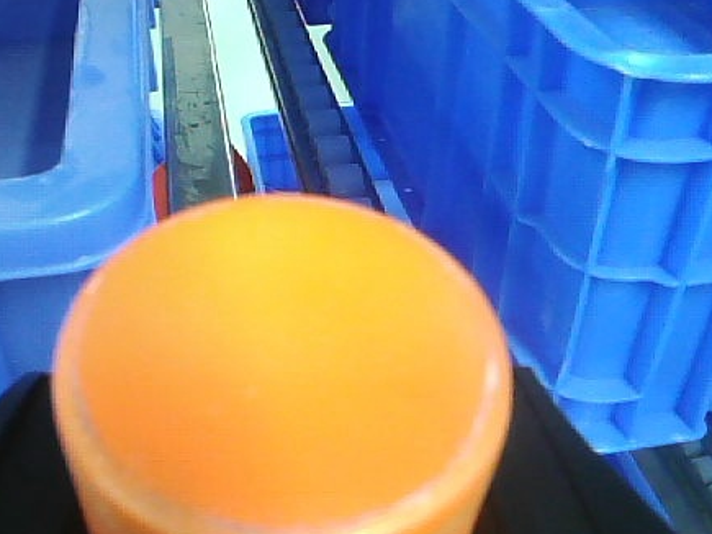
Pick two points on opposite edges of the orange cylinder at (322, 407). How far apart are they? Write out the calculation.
Physical span ≈ 4.5 cm
Edges: (53, 407), (513, 407)
Span in the image = 513 - 53 = 460 px
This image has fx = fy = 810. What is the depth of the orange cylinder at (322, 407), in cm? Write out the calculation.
Distance from the camera = focal length * physical span / span in the image = 810 * 4.5 / 460 = 7.9 cm
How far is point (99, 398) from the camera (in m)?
0.077
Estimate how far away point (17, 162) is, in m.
0.464
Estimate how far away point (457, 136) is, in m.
0.345
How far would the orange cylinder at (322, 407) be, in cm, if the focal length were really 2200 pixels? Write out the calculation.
Distance from the camera = focal length * physical span / span in the image = 2200 * 4.5 / 460 = 21.5 cm
